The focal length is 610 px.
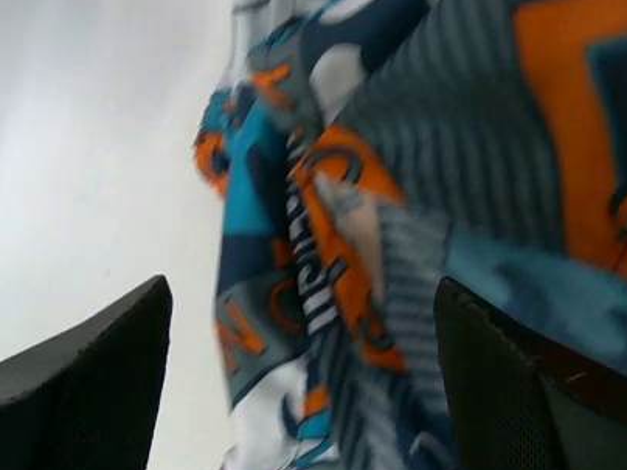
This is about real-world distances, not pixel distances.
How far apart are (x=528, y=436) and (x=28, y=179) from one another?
0.318 m

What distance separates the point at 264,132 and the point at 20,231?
0.229m

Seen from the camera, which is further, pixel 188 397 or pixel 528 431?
pixel 188 397

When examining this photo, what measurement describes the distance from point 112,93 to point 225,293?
17.5 cm

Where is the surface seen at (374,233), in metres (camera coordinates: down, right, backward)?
(-0.001, 0.017, -0.178)

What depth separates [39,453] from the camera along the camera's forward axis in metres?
0.095

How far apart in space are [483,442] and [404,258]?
60 mm

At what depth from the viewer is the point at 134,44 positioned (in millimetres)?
303

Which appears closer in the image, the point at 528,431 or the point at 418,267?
the point at 528,431

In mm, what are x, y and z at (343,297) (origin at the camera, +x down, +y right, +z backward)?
(18, 8, -181)

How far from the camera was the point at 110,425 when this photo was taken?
0.417 feet

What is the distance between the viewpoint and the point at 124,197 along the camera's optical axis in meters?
0.306

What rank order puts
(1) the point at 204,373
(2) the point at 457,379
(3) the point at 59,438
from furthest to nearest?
1. (1) the point at 204,373
2. (2) the point at 457,379
3. (3) the point at 59,438

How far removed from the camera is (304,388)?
18.0 centimetres

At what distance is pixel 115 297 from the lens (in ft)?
1.013

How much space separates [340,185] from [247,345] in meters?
0.055

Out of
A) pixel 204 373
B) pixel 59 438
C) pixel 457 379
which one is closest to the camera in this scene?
pixel 59 438

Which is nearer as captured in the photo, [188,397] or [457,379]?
[457,379]

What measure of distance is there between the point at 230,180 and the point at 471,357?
94 mm

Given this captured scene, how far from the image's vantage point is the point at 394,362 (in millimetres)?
177

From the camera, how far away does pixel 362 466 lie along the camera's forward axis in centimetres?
18.2

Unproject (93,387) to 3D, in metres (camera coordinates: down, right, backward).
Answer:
(0.030, -0.044, -0.118)

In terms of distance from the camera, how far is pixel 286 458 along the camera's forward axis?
191 mm
